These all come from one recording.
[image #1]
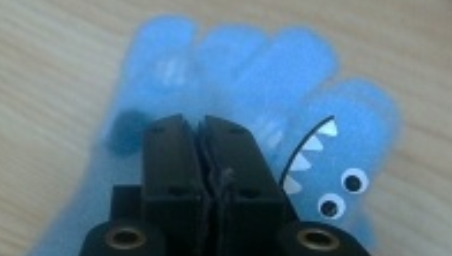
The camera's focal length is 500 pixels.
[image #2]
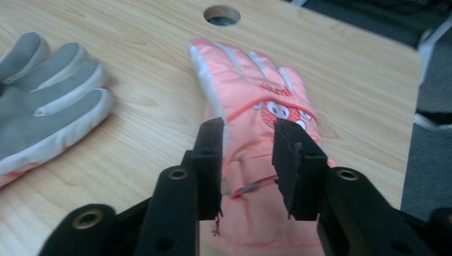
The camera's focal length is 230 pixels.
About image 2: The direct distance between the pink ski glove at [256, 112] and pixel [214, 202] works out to 0.094 meters.
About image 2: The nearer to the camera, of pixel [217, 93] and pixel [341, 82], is pixel [217, 93].
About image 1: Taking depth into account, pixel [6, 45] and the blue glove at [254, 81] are 0.110 meters apart.
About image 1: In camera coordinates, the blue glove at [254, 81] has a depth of 0.190 meters.
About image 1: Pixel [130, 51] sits 0.207 meters from the camera.
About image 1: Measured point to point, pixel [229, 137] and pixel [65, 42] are 0.138 meters apart.
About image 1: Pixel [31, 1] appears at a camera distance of 0.224 meters.
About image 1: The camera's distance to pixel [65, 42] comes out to 0.210 meters.
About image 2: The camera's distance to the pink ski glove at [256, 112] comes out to 0.163 meters.
